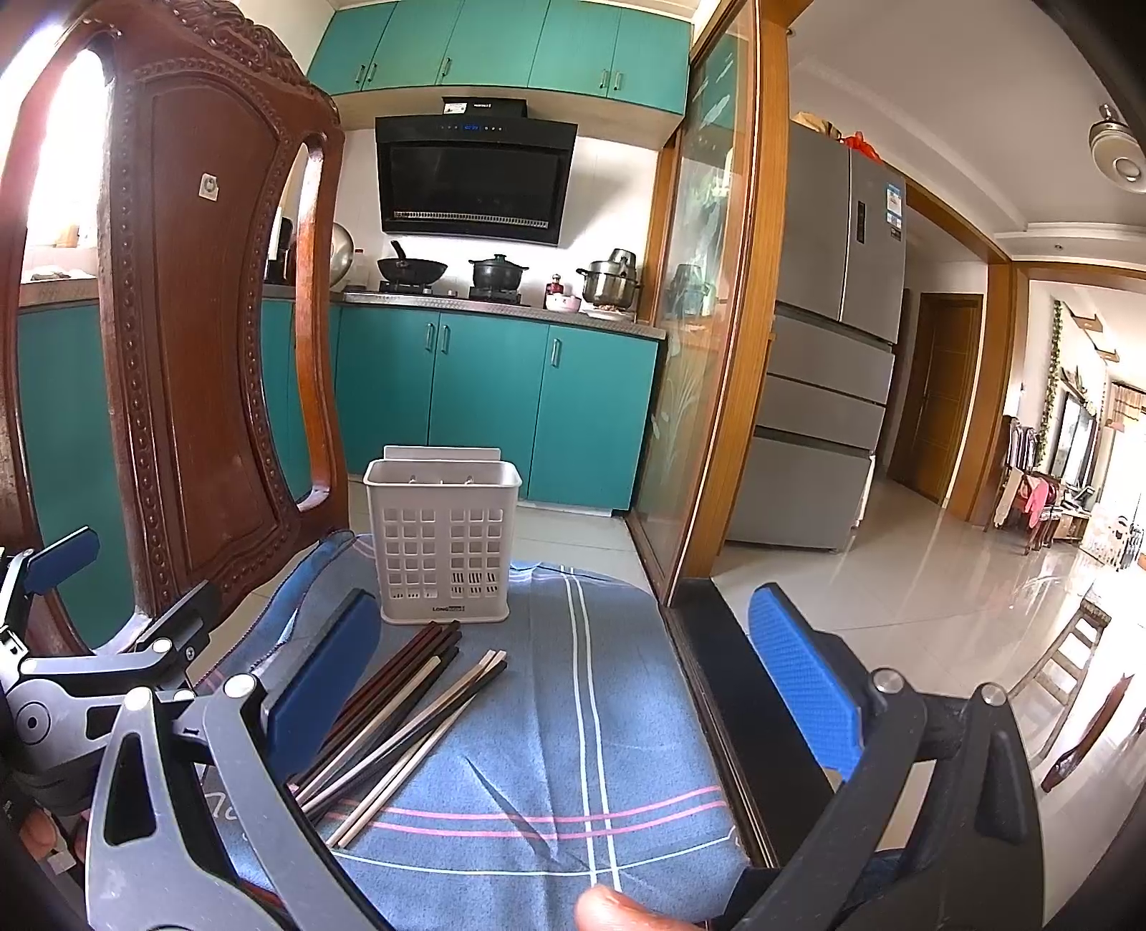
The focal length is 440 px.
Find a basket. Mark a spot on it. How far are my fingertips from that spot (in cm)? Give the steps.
Where the fingertips would meet: at (570, 588), depth ≈ 12.9 cm
Basket: at (439, 515), depth ≈ 38.5 cm
Forward = object depth − fingertip depth = 38.5 − 12.9 = 25.6 cm
Right of the fingertips ≈ -11.5 cm
Down from the fingertips ≈ 0.7 cm
Total distance = √(forward² + right² + down²) = √(25.6² + (-11.5)² + 0.7²) = 28.1 cm
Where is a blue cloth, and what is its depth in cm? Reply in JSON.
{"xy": [491, 838], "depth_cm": 20.2}
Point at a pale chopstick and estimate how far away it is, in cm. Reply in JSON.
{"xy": [431, 664], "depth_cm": 35.1}
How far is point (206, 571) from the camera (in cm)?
25.8
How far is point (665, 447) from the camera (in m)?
1.484
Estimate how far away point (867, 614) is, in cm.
133.7
